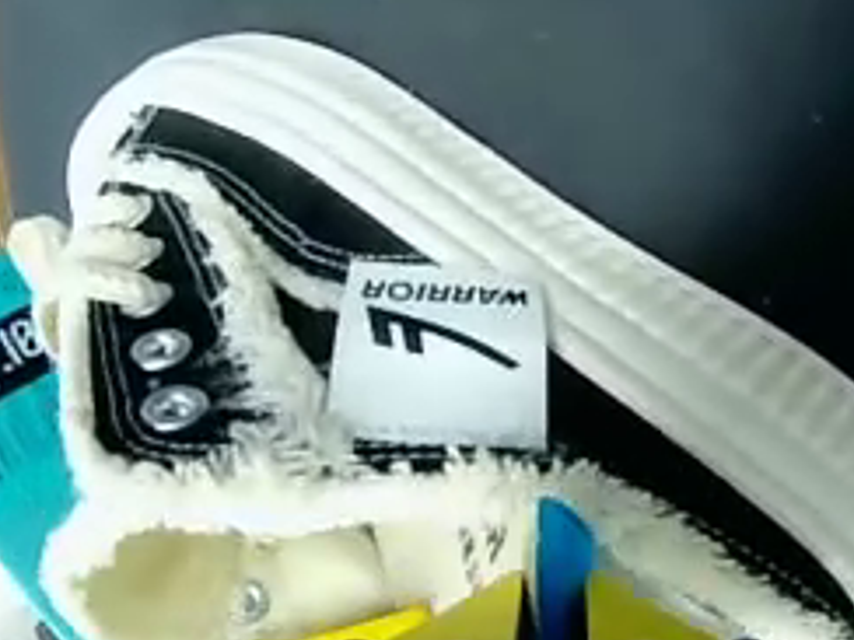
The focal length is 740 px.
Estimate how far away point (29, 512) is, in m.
0.370
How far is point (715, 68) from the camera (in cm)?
11.9
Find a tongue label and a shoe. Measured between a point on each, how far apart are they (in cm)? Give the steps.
Tongue label: at (442, 347), depth ≈ 11.7 cm
Shoe: at (239, 166), depth ≈ 15.3 cm
Gap across the image ≈ 6.3 cm
Depth gap = 15.3 - 11.7 = 3.6 cm
Straight-line distance = √(gap across the image² + depth gap²) = √(6.3² + 3.6²) = 7.3 cm
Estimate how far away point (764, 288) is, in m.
0.133
